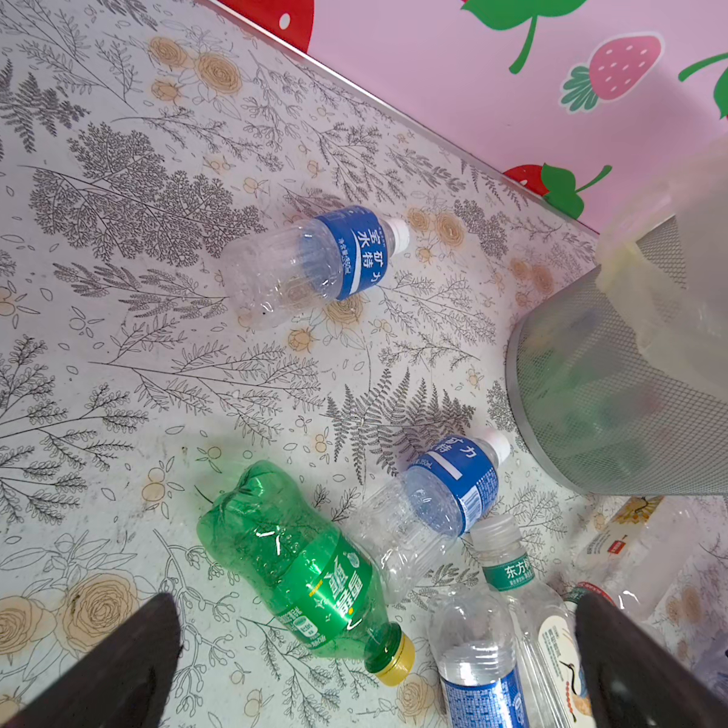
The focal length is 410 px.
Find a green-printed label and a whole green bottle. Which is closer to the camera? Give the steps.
Green-printed label: at (509, 574), depth ≈ 33.1 cm
Whole green bottle: at (266, 537), depth ≈ 23.6 cm
Depths: 23.6 < 33.1
Answer: whole green bottle
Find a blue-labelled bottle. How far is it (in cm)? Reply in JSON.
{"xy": [298, 266], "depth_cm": 28.0}
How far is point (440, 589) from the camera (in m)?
0.347
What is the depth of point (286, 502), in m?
0.246
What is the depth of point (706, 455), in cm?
30.9
